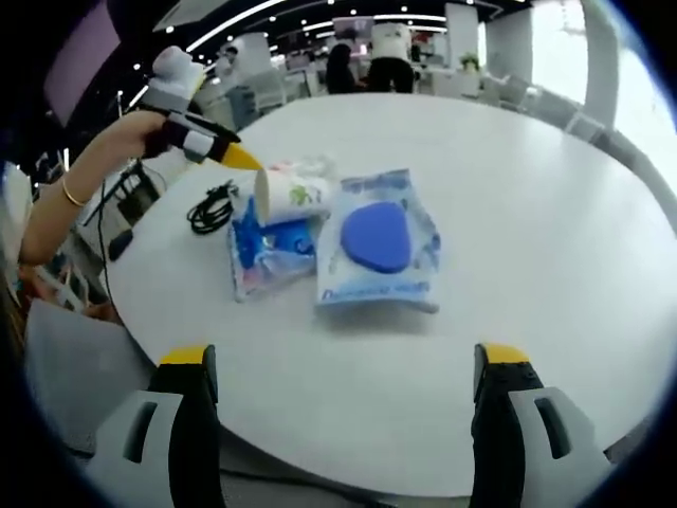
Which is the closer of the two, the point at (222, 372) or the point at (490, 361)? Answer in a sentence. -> That's the point at (490, 361).
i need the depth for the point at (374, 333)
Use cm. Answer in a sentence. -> The depth is 18.6 centimeters.
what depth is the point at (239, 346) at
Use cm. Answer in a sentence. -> It's about 19.1 centimeters away.
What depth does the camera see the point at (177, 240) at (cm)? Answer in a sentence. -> I'd say 32.5 centimeters.
